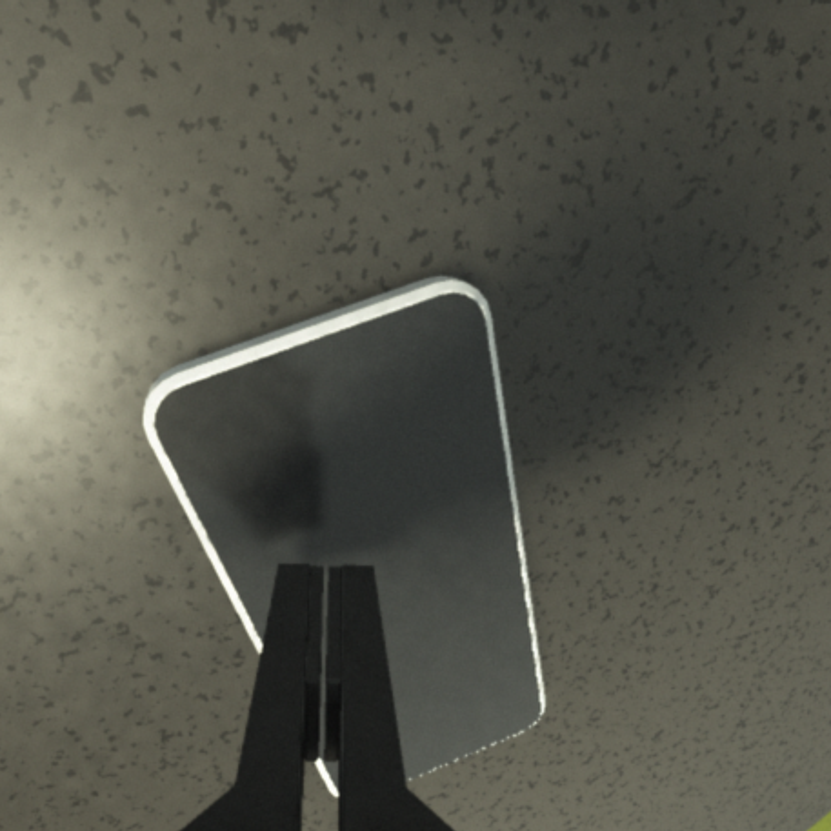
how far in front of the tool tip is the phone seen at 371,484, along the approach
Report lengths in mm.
The phone seen at 371,484 is 25 mm ahead.
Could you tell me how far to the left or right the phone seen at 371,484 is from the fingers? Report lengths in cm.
Should be 1.0 cm to the right.
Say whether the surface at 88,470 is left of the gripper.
yes
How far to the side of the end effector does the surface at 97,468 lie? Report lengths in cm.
4.8 cm to the left or so.
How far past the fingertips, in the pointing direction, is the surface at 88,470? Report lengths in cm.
1.9 cm in the pointing direction.
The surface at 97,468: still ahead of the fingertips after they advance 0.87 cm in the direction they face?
yes
